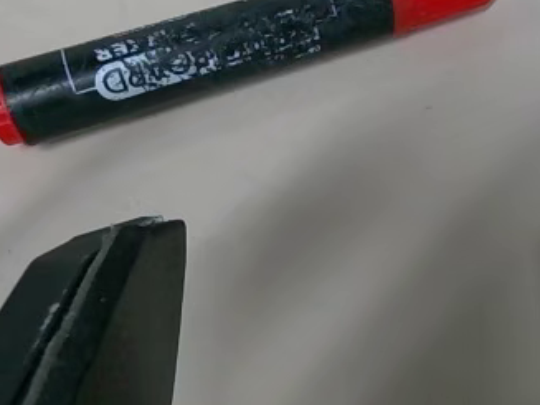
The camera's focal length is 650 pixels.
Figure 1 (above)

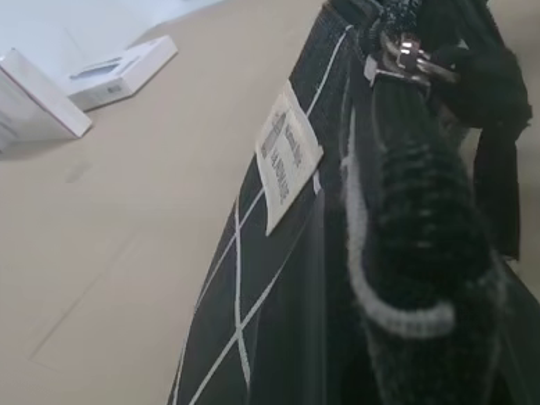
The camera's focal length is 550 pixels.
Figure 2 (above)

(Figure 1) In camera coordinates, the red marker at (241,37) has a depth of 13.8 centimetres.
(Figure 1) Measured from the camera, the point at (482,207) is 14.2 centimetres away.
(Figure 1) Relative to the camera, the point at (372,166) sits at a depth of 14.8 centimetres.
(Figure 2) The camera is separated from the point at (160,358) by 23.1 centimetres.
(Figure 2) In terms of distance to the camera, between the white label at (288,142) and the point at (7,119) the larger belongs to the point at (7,119).
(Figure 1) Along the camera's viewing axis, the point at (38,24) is 16.2 centimetres out.
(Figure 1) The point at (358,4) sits 14.2 centimetres from the camera.
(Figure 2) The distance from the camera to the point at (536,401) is 5.9 centimetres.
